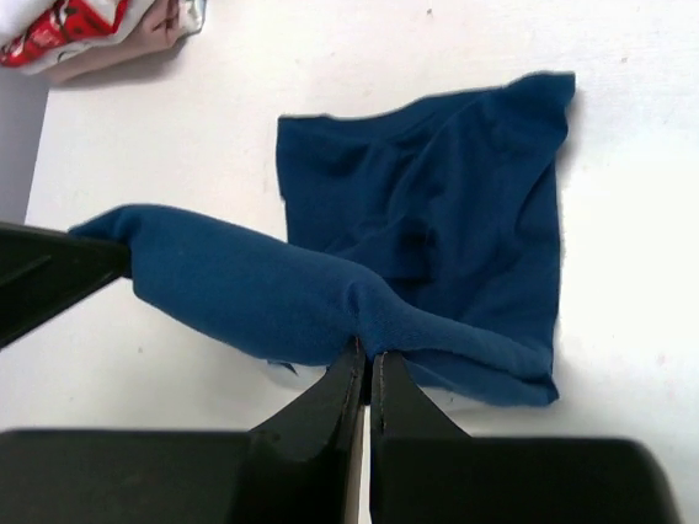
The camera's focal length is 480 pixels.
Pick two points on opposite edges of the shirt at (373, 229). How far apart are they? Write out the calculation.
Actual size ≈ 26.7 cm
Endpoints: (101, 214), (560, 240)
Apparent size = sqrt((560 - 101)^2 + (240 - 214)^2) = 460 px
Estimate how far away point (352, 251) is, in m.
0.361
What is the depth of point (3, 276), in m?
0.217
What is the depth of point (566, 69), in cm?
32.2
